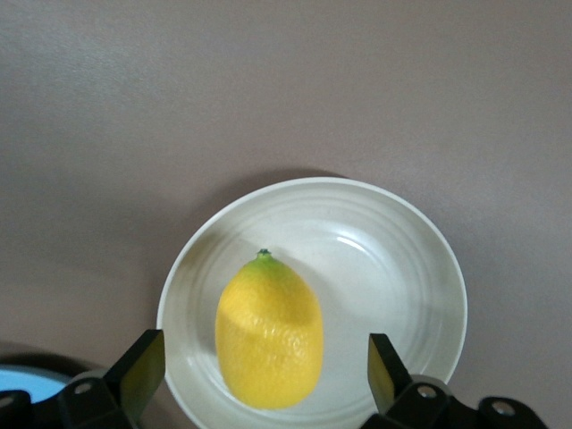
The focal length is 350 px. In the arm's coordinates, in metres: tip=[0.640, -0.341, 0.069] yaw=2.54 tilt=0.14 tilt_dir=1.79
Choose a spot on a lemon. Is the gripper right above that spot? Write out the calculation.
Lemon: pixel (269, 332)
Spot straight below the gripper: (266, 336)
Offset right in the picture: about 0.002 m
Offset up in the picture: about 0.001 m
Picture right, in the arm's axes = (cos(yaw), sin(yaw)) = (cos(2.54), sin(2.54)) = (-0.824, 0.566)
Picture up, in the arm's axes = (-sin(yaw), cos(yaw)) = (-0.566, -0.824)
Move = offset right * picture right + offset up * picture up = 0.002 * (-0.824, 0.566) + 0.001 * (-0.566, -0.824) = (-0.002, 0.000) m
New position = tip + move = (0.640, -0.341) + (-0.002, 0.000) = (0.638, -0.341) m
Distance to move = sqrt((-0.002)^2 + 0.000^2) = 0.002 m
Lined up (within 0.02 m)? 0.002 < 0.02, so yes
